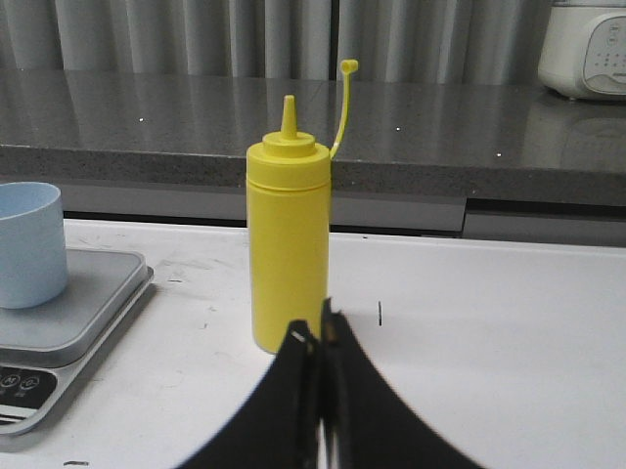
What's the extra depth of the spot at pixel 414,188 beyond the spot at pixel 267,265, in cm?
21.6cm

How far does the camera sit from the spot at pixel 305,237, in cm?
33.9cm

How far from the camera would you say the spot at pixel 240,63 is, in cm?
114.4cm

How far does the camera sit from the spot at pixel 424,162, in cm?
55.5cm

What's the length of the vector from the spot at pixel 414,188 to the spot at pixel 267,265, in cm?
27.3cm

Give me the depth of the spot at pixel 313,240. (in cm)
34.5cm

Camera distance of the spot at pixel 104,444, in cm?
31.2cm

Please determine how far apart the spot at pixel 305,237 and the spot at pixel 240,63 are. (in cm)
90.8cm

